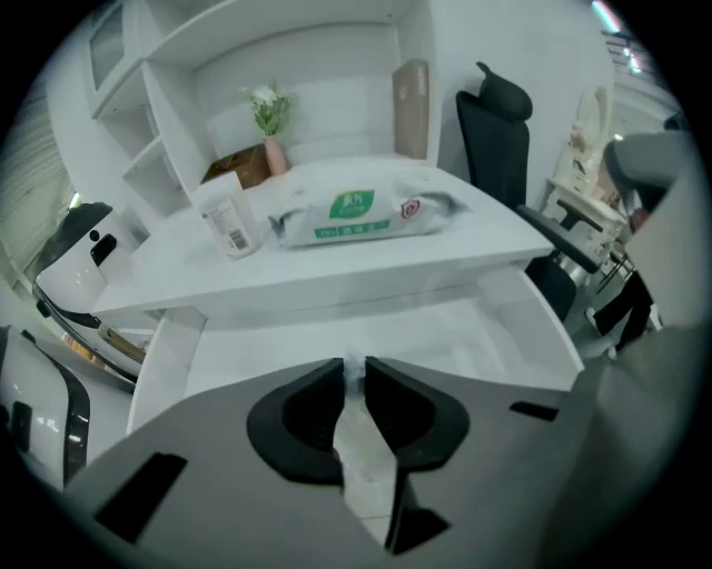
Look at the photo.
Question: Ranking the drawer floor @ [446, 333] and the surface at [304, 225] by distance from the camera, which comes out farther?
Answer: I'd go with the drawer floor @ [446, 333].

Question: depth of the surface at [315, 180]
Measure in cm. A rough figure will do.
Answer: 35 cm.

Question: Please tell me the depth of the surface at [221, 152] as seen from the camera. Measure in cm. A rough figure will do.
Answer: The depth is 42 cm.

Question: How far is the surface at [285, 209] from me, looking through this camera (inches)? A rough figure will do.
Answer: It's about 5 in away.

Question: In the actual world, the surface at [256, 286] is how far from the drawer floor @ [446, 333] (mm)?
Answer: About 247 mm, straight-line.

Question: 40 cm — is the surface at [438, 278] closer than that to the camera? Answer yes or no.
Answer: Yes

